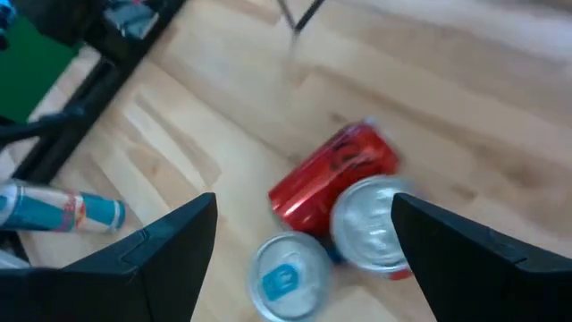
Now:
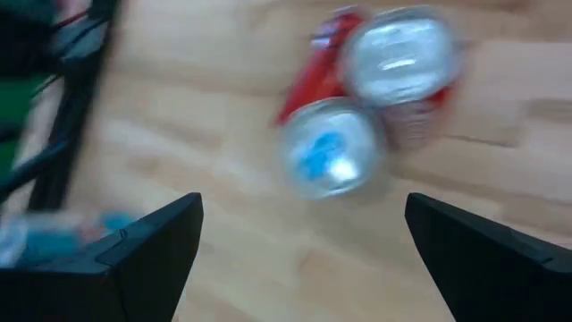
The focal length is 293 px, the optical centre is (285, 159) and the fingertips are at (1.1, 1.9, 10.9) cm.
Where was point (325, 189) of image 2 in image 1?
[269, 312]
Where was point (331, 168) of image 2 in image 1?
[280, 297]
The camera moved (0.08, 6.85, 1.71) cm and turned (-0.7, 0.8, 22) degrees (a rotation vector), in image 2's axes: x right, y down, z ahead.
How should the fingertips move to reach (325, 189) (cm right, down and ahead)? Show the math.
In image 1: (269, 312)
Lens distortion: small
Without the rotation = (269, 312) rotated by (0.7, -0.8, -22) degrees = (323, 303)
Disparity in y = 303 - 189 = 114 px
Pixels from centre = 303 - 159 = 144 px
Depth = (focal length * move down - pixels from centre * move ahead) / disparity = (293 * 6.85 - 144 * 1.71) / 114 = (2007.05 - 246.24) / 114 = 1760.81 / 114 = 15.4 cm
Right of the camera = (x - centre x) * depth / focal length = (325 - 285) * 15.4 / 293 = 2.1 cm
Down from the camera = (y - centre y) * depth / focal length = (189 - 159) * 15.4 / 293 = 1.6 cm
Offset = (right, down, depth) - fingertips = (2.1, 1.6, 15.4) - (1.1, 1.9, 10.9) = (1.0, -0.3, 4.5) cm
Between the fingers? no
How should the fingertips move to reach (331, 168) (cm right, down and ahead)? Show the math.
In image 1: (280, 297)
Lens distortion: small
Without the rotation = (280, 297) rotated by (0.7, -0.8, -22) degrees = (327, 285)
Disparity in y = 285 - 168 = 117 px
Pixels from centre = 285 - 159 = 126 px
Depth = (focal length * move down - pixels from centre * move ahead) / disparity = (293 * 6.85 - 126 * 1.71) / 117 = (2007.05 - 215.46) / 117 = 1791.59 / 117 = 15.3 cm
Right of the camera = (x - centre x) * depth / focal length = (331 - 285) * 15.3 / 293 = 2.4 cm
Down from the camera = (y - centre y) * depth / focal length = (168 - 159) * 15.3 / 293 = 0.5 cm
Offset = (right, down, depth) - fingertips = (2.4, 0.5, 15.3) - (1.1, 1.9, 10.9) = (1.3, -1.4, 4.4) cm
Between the fingers? no
